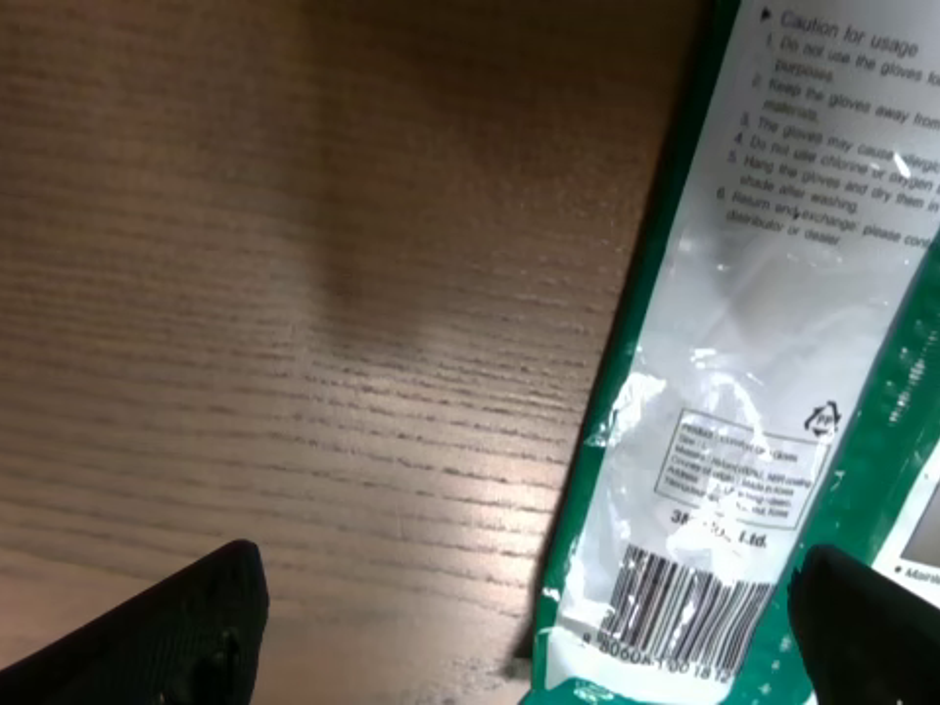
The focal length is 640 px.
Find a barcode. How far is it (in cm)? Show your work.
Location: (684, 617)
Edges: (613, 594), (751, 632)
Apparent size = √((751 − 613)² + (632 − 594)²) = 143 px
Actual size ≈ 3.4 cm
Depth = focal length × actual size ÷ apparent size = 640 × 3.4 ÷ 143 = 15.2 cm
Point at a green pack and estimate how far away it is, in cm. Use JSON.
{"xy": [870, 394], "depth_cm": 13.2}
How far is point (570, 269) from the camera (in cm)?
13.4
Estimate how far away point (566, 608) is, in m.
0.155
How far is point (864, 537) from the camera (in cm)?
14.4
